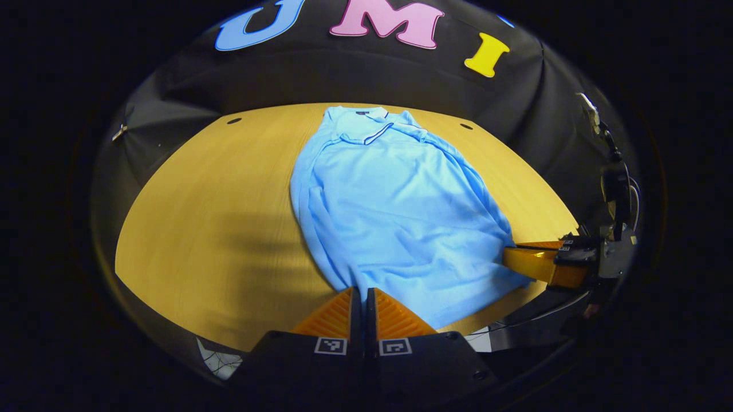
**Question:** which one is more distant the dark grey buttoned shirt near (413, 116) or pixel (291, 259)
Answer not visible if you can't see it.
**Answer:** not visible

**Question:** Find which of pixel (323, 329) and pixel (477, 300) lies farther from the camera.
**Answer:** pixel (477, 300)

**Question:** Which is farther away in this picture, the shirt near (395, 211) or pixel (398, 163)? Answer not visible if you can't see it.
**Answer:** pixel (398, 163)

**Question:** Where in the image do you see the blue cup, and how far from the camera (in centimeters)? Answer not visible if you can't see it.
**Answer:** not visible

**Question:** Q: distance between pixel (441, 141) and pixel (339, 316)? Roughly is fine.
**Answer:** 40 cm

